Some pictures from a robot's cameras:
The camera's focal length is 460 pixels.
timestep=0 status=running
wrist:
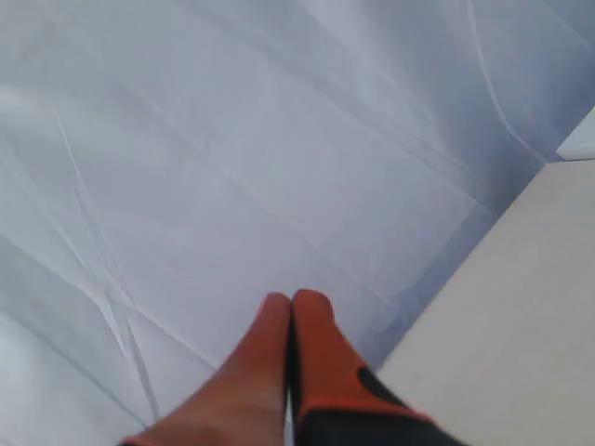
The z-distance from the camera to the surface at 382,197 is 28.9 in.
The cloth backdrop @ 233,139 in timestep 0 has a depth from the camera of 28.2 in.
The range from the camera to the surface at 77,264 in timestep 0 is 28.1 in.
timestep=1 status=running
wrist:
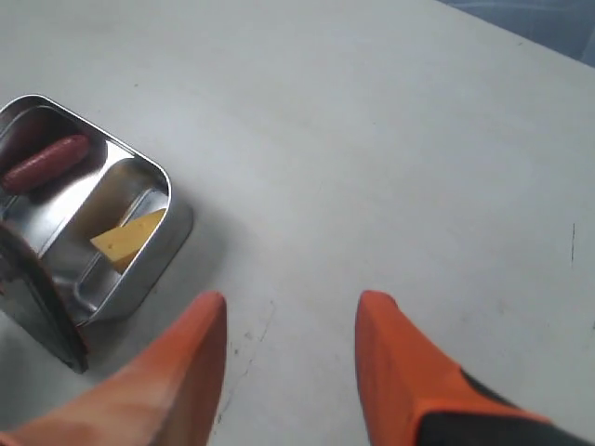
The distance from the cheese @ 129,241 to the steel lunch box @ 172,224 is 1.4 in.
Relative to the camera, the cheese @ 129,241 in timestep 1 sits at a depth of 15.0 in.
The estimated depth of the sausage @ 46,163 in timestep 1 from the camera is 17.5 in.
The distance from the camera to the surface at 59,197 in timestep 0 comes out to 27.7 in.
